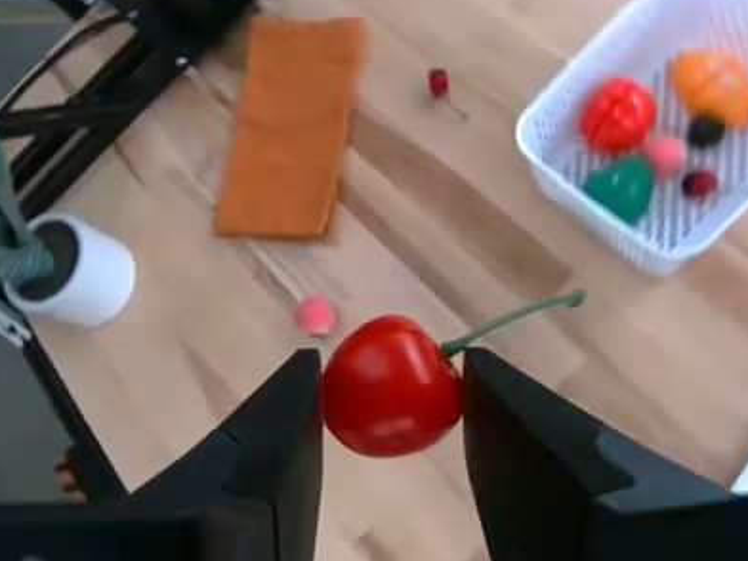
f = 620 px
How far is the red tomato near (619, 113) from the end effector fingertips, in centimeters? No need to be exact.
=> 41 cm
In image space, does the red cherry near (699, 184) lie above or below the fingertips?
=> Above
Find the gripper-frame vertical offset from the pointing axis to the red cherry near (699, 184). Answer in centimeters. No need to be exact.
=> Down: 4 cm
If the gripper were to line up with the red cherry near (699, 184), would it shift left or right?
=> Right
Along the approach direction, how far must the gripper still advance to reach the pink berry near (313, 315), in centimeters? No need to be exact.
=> 37 cm
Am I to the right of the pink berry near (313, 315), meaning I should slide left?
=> Yes
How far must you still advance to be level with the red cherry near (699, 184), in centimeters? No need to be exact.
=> 34 cm
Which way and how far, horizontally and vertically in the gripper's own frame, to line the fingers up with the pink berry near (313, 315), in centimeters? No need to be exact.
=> Left: 3 cm / down: 16 cm
